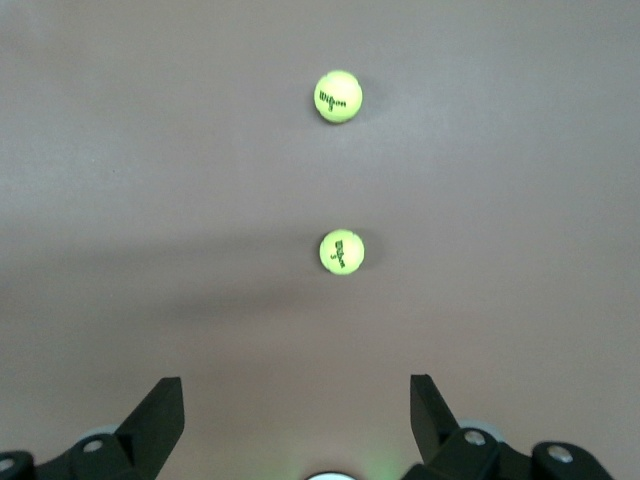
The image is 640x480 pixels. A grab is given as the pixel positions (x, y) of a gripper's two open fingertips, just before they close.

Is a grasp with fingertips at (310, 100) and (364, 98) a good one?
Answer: Yes

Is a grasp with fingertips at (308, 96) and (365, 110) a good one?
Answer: Yes

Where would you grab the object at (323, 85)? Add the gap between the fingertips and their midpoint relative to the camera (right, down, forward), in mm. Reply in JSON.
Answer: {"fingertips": [[308, 97], [367, 99]], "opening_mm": 87, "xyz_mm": [22, -210, 567]}

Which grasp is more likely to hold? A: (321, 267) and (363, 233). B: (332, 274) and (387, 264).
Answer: A

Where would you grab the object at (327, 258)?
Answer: [[314, 252], [369, 247]]

